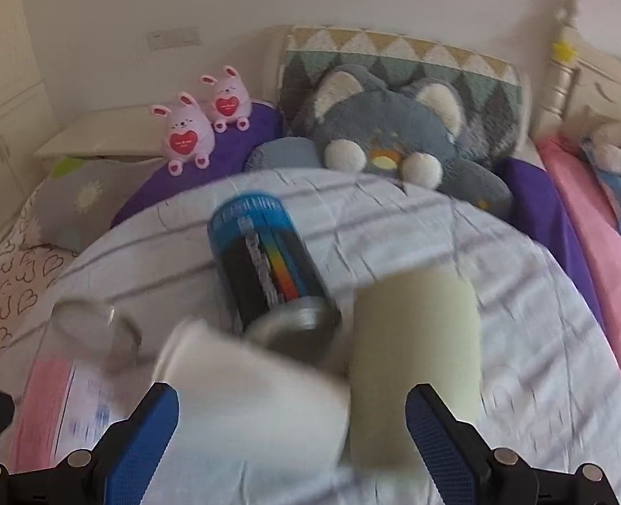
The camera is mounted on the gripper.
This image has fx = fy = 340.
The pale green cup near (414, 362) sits 0.150 metres from the camera.
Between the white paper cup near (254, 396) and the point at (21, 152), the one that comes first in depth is the white paper cup near (254, 396).
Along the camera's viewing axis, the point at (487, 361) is 0.214 metres out.
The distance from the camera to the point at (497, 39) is 0.764 metres.
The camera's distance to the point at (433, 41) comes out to 0.817 metres.
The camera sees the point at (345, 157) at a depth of 0.765 metres.
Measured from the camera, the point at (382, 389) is 0.149 metres away.
